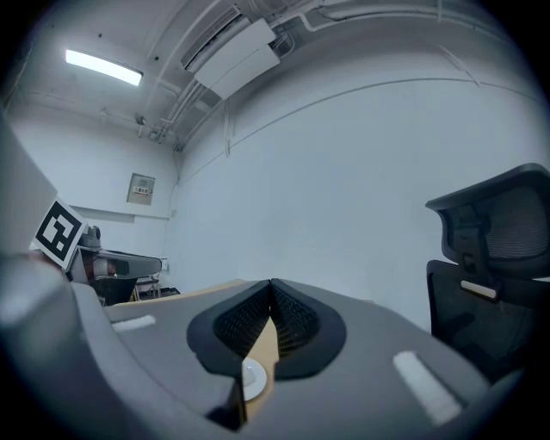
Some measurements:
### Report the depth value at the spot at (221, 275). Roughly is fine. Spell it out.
One thousand one hundred eighty-six millimetres.

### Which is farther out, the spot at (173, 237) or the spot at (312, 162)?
The spot at (173, 237).

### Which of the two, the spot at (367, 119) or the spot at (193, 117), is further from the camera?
The spot at (193, 117).

